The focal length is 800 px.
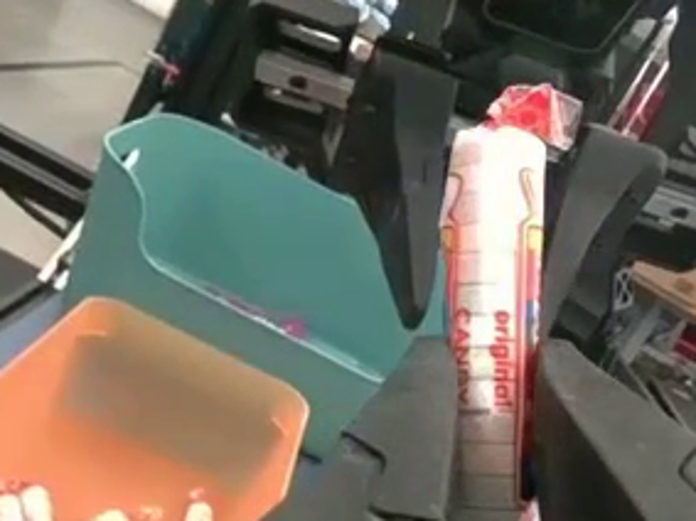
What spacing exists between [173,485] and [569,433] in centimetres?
36.8

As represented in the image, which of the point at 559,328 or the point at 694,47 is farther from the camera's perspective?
the point at 559,328

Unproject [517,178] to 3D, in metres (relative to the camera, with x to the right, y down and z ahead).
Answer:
(0.023, -0.011, 0.105)

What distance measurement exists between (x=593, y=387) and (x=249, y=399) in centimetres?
35.2

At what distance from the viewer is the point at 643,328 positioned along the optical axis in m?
3.197

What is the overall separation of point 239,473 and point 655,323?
3.059 m

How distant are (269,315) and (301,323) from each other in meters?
0.026

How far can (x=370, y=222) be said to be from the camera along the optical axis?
0.848 ft

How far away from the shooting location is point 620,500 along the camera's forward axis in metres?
0.066

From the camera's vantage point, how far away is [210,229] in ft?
2.054

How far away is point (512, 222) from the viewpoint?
0.340 ft

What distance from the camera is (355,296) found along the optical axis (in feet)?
2.068

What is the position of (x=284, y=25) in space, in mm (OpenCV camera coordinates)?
(-20, -75, 256)

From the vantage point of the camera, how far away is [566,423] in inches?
3.17

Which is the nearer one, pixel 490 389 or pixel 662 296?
pixel 490 389

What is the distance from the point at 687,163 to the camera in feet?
0.867

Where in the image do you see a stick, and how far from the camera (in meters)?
(493,320), 0.101 meters

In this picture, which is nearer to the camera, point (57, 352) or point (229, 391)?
point (57, 352)
